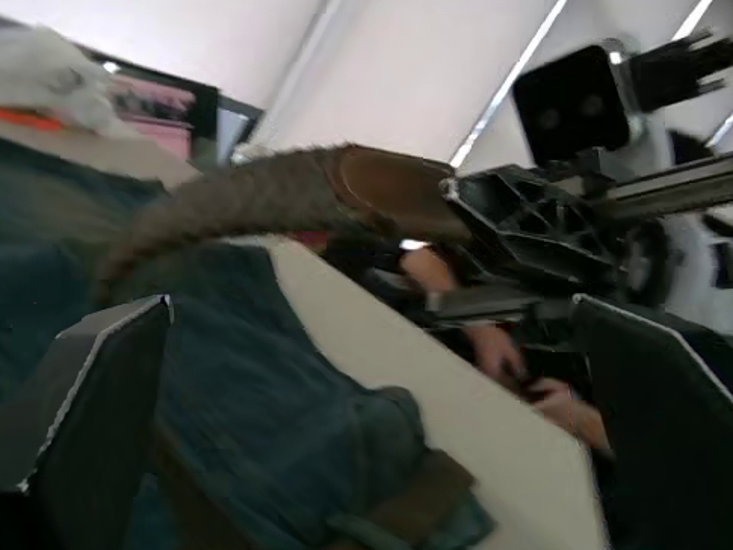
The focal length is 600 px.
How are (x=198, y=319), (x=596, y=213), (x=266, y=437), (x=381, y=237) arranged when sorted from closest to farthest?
(x=381, y=237) → (x=596, y=213) → (x=266, y=437) → (x=198, y=319)

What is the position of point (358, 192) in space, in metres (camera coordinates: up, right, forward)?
(0.020, -0.002, 0.143)

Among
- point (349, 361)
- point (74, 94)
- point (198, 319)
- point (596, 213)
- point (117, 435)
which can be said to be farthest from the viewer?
point (74, 94)

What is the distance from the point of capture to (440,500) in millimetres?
342

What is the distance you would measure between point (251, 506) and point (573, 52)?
23.9 cm

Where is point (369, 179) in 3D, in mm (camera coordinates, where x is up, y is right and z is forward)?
(23, 1, 146)

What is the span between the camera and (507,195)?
0.546 ft

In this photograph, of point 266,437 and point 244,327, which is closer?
point 266,437

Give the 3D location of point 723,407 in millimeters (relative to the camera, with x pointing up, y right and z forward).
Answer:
(-15, 40, 70)

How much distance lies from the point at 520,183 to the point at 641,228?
57mm

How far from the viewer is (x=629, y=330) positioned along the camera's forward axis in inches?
3.50

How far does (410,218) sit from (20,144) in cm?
44.8

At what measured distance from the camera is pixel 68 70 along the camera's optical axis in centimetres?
58.9

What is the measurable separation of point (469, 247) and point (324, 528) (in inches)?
7.19

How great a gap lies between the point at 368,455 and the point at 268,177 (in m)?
0.233

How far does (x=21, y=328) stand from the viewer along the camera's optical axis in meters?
0.283

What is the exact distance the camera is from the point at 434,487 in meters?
0.352

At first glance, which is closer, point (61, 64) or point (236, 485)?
point (236, 485)

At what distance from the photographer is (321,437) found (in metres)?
0.333

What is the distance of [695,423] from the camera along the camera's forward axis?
0.242ft

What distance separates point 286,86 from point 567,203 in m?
1.373

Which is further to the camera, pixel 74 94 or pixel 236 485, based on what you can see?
pixel 74 94

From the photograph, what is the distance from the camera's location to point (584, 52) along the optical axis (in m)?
0.237
